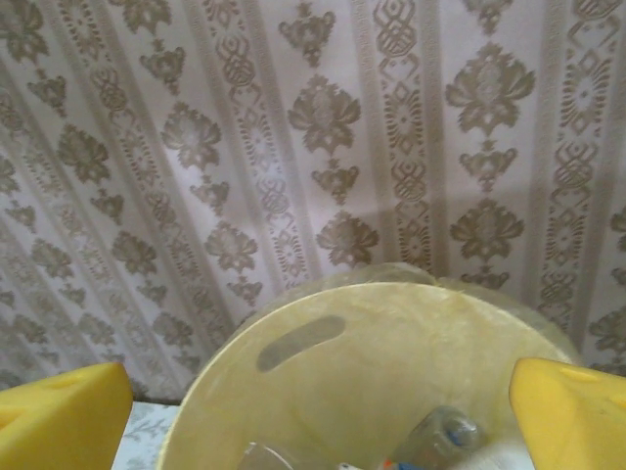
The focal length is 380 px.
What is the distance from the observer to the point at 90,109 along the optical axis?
398 millimetres

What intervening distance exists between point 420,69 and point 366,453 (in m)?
0.368

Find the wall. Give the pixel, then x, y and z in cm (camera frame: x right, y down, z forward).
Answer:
(322,117), at (0.6, -10.8, 35.5)

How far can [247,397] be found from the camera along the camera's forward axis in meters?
0.321

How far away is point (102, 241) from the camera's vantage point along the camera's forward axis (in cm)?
49.5

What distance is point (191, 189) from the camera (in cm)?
42.6

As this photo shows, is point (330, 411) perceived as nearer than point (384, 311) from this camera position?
No

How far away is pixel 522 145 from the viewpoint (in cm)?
33.2

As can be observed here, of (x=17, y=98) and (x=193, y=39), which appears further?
(x=17, y=98)

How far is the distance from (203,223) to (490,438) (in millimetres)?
360

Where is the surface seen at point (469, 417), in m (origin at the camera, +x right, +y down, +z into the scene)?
(0.140, 0.167, 0.345)

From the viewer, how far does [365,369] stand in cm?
37.3

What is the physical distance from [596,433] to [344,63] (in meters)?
0.318

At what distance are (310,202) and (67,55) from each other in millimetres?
280

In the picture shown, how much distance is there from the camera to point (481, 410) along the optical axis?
1.089 feet

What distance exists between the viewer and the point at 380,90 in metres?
0.332

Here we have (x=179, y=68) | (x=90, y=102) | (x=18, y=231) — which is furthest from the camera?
(x=18, y=231)

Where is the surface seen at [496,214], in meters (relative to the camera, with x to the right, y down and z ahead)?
(0.175, -0.019, 0.369)
